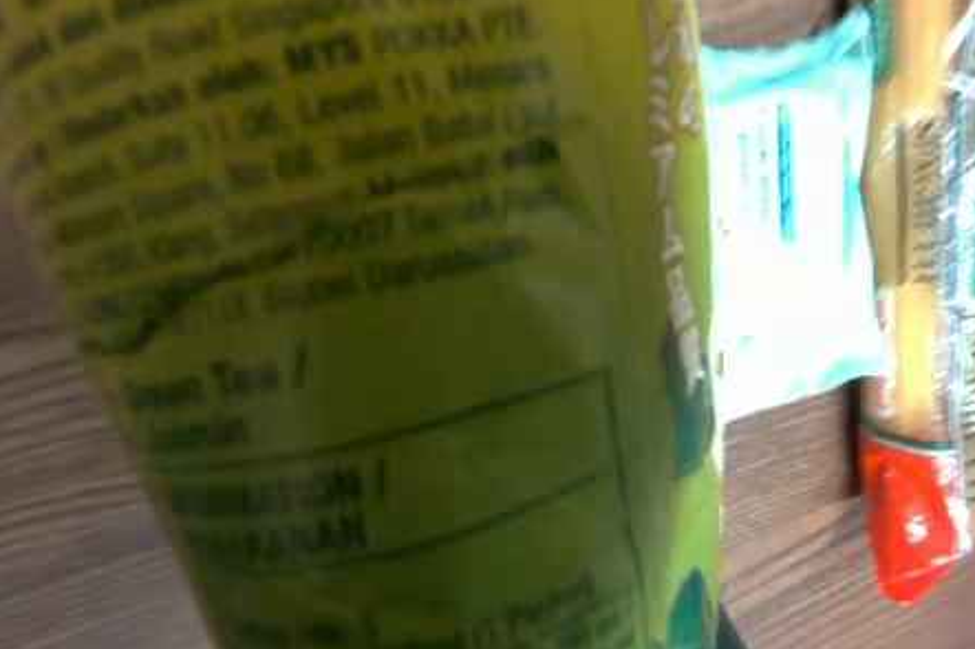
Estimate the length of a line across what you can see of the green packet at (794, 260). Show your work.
Real span ≈ 12.1 cm
Endpoints: (784, 46), (801, 397)
Span in the image = √((801 - 784)² + (397 - 46)²) = 351 px
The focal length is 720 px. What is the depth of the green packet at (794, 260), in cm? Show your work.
Distance from the camera = focal length · real span / span in the image = 720 · 12.1 / 351 = 24.8 cm
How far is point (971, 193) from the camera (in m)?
0.229
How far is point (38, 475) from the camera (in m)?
0.214
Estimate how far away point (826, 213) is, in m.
0.227
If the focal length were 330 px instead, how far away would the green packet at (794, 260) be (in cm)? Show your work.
Distance from the camera = focal length · real span / span in the image = 330 · 12.1 / 351 = 11.4 cm
